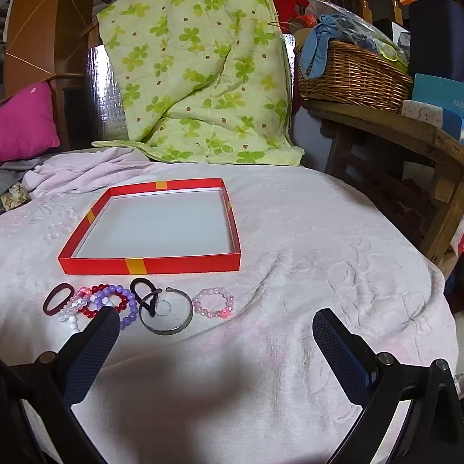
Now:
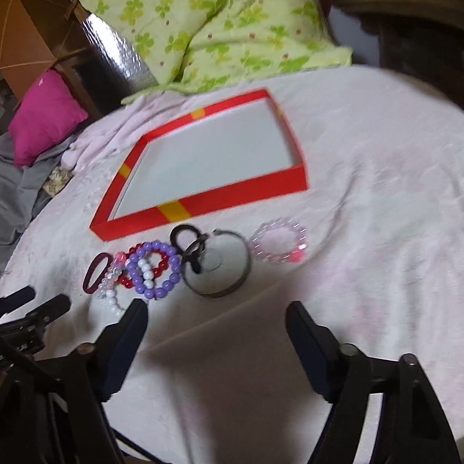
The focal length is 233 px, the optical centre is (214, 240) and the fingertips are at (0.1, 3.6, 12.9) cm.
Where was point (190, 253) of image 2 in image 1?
[147, 301]
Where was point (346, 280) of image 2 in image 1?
[259, 333]
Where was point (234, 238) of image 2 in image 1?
[181, 296]
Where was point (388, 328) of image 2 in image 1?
[288, 364]
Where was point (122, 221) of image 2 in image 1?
[88, 262]
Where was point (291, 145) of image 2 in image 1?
[232, 235]
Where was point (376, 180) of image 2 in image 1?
[291, 269]
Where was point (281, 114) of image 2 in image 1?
[230, 207]
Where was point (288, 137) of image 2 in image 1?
[231, 228]
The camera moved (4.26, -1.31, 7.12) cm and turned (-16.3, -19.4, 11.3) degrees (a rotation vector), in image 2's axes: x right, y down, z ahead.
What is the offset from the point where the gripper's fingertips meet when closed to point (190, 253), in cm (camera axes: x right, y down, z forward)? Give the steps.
Match in image 1: (147, 301)
Lens distortion: too large to triangulate
Depth by eye ≈ 21.4 cm
Right of the camera = (x − centre x) × depth ÷ focal length = (190 − 214) × 21.4 ÷ 233 = -2.2 cm
Down from the camera = (y − centre y) × depth ÷ focal length = (253 − 240) × 21.4 ÷ 233 = 1.2 cm
Offset = (right, down, depth) − fingertips = (-2.2, 1.2, 21.4) − (0.1, 3.6, 12.9) = (-2.3, -2.4, 8.5) cm
Between the fingers? no
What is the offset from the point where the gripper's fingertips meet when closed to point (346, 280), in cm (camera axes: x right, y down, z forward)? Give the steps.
Match in image 1: (259, 333)
Lens distortion: too large to triangulate
Depth by eye ≈ 14.2 cm
Right of the camera ≈ 9.2 cm
Down from the camera ≈ 2.8 cm
Offset = (right, down, depth) − fingertips = (9.2, 2.8, 14.2) − (0.1, 3.6, 12.9) = (9.1, -0.8, 1.3) cm
Between the fingers? no
